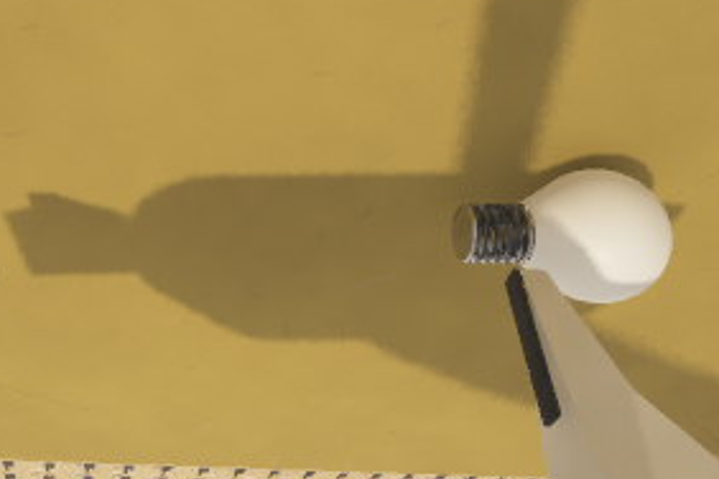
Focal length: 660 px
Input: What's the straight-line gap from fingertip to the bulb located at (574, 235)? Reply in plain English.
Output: The straight-line distance between the gripper tips and the bulb located at (574, 235) is 60 millimetres.
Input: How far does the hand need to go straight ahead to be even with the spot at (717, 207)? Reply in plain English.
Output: The along-axis distance from the fingertips to the spot at (717, 207) works out to 27 millimetres.
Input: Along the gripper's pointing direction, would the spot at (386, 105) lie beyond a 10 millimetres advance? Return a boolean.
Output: true
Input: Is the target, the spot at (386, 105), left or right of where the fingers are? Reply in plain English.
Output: To center on the spot at (386, 105), the arm must translate right.
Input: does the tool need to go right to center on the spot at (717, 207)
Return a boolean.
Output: true
